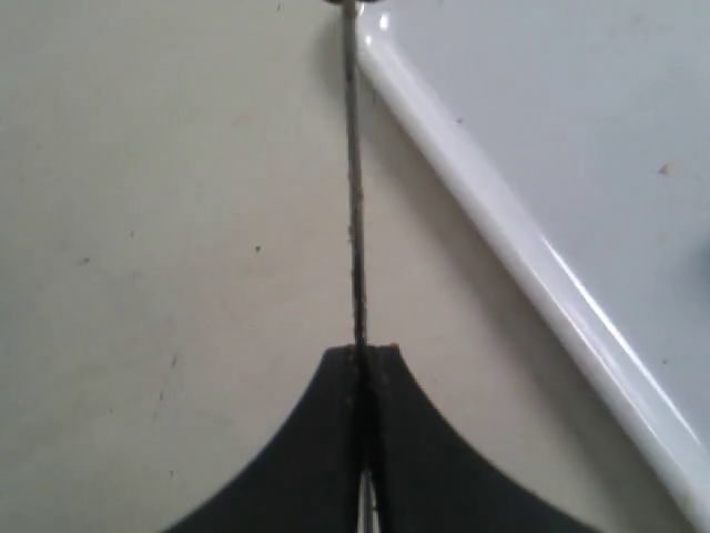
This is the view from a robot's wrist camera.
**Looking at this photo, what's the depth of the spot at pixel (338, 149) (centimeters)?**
21.3

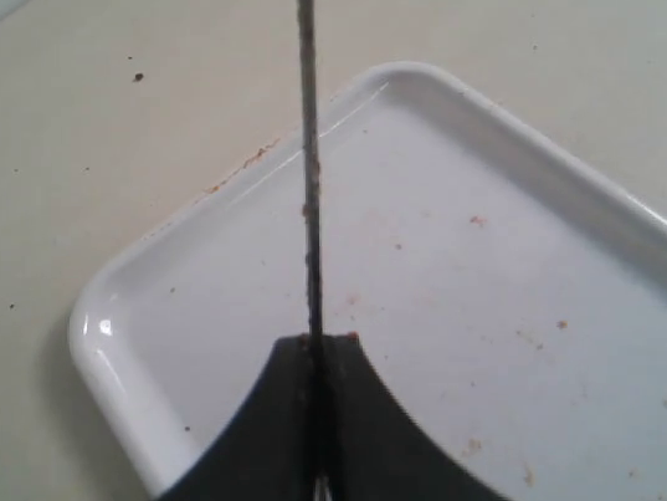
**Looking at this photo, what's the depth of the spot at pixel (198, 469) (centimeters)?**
7.5

